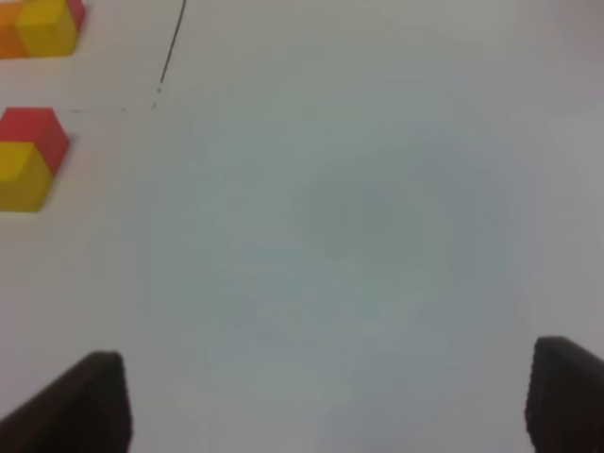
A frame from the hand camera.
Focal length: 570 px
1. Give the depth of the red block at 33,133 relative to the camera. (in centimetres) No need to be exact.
47 centimetres.
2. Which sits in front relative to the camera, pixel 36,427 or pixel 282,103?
Pixel 36,427.
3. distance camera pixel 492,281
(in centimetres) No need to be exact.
40 centimetres.
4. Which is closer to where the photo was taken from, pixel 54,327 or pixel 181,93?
Pixel 54,327.
